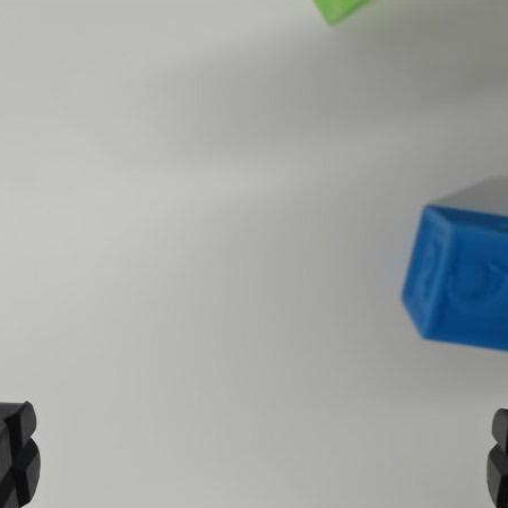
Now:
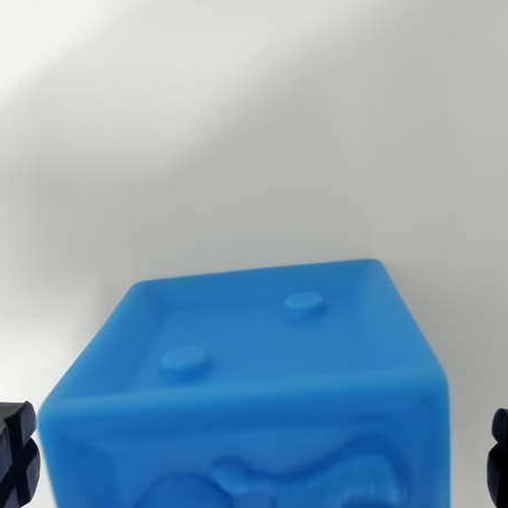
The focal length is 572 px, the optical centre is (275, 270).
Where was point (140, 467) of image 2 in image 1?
[472, 253]
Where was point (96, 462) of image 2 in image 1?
[461, 247]
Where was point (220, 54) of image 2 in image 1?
[496, 124]
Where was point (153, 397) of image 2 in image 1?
[482, 232]
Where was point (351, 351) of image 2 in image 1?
out of view
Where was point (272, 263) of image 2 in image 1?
[484, 209]
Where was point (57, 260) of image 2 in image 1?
[400, 186]
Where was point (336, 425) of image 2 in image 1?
out of view
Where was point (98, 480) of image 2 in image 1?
[459, 253]
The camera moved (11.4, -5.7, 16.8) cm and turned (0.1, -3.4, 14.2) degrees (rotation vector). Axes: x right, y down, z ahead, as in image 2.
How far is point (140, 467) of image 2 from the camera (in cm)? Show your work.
Same point in image 1: (472, 253)
Lens distortion: small
Without the rotation = (472, 253) rotated by (-0.1, 3.4, -14.2) degrees = (500, 201)
Shift in x = 500 − 140 = 360 px
Pixels from centre = 500 − 275 = 225 px
Depth = (focal length × move right − pixels from centre × move ahead) ÷ shift = (572 × 11.4 − 225 × 16.8) ÷ 360 = (6520.8 − 3780) ÷ 360 = 2740.8 ÷ 360 = 7.6 cm
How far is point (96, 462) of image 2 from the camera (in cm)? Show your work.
Same point in image 1: (461, 247)
Lens distortion: small
Without the rotation = (461, 247) rotated by (-0.1, 3.4, -14.2) degrees = (487, 197)
Shift in x = 487 − 96 = 391 px
Pixels from centre = 487 − 275 = 212 px
Depth = (focal length × move right − pixels from centre × move ahead) ÷ shift = (572 × 11.4 − 212 × 16.8) ÷ 391 = (6520.8 − 3561.6) ÷ 391 = 2959.2 ÷ 391 = 7.6 cm
